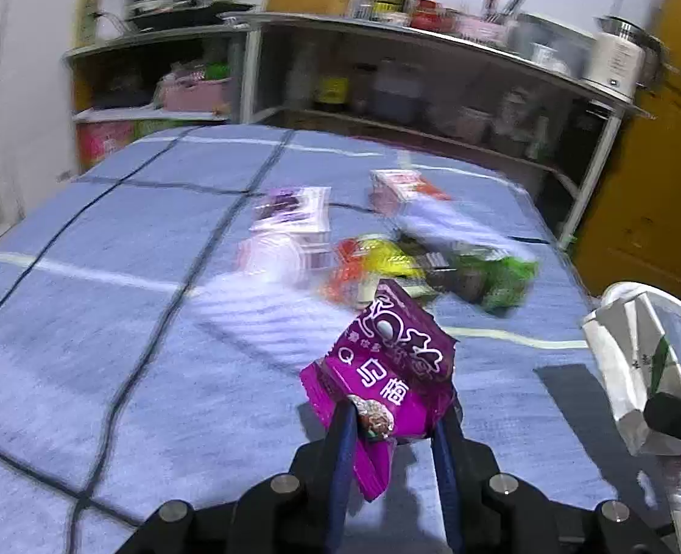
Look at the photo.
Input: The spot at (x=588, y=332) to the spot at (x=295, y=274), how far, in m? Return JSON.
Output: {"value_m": 0.179}
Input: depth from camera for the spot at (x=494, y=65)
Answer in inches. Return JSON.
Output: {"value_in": 44.1}
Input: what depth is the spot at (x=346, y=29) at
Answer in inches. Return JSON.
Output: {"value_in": 35.4}
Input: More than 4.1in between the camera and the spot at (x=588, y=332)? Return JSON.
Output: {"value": true}
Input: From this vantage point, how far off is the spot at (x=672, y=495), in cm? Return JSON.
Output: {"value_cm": 10.6}
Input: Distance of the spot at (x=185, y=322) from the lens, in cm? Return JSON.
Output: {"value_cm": 22.1}
